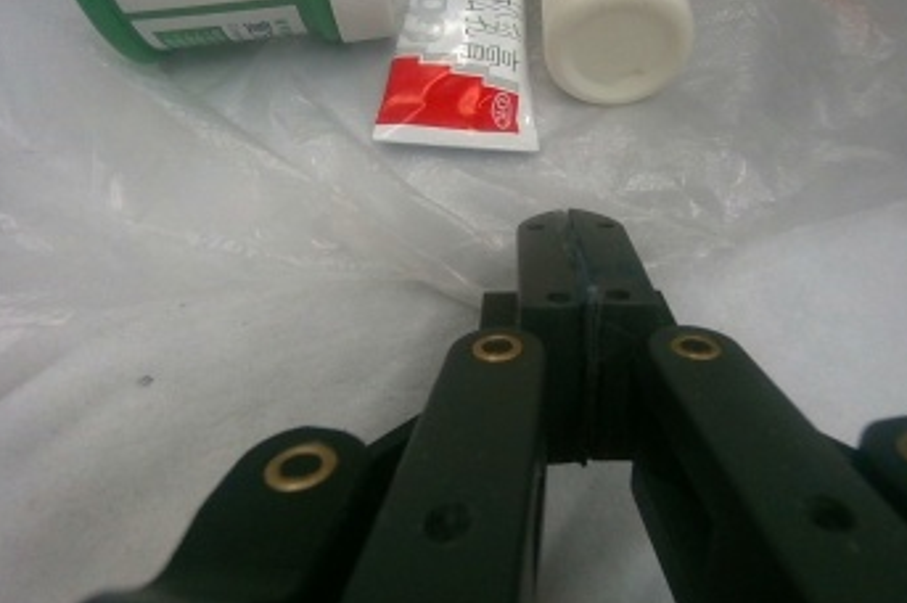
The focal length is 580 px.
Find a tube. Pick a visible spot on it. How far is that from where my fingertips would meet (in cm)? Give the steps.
Where the fingertips would meet: pixel (559, 274), depth ≈ 10.8 cm
Tube: pixel (464, 72), depth ≈ 12.4 cm
Forward = object depth − fingertip depth = 12.4 − 10.8 = 1.6 cm
Right of the fingertips ≈ -2.0 cm
Down from the fingertips ≈ -4.5 cm
Total distance = √(forward² + right² + down²) = √(1.6² + (-2.0)² + (-4.5)²) = 5.2 cm
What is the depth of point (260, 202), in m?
0.113
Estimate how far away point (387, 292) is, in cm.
10.7
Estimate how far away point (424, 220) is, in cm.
11.4
